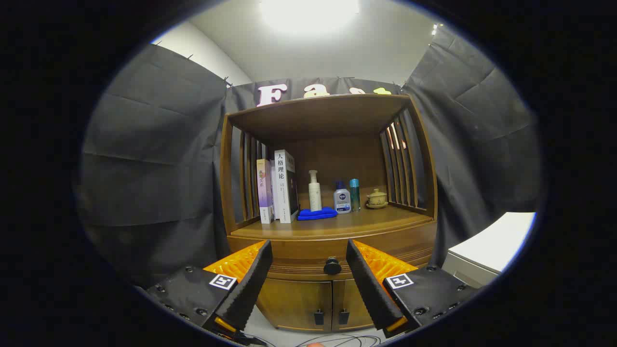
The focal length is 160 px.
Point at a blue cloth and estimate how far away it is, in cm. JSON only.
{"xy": [326, 213], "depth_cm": 51.4}
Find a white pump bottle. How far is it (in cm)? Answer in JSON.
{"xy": [314, 186], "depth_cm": 57.9}
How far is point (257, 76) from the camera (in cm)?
167.3
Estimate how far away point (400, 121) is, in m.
0.444
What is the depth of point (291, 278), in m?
0.306
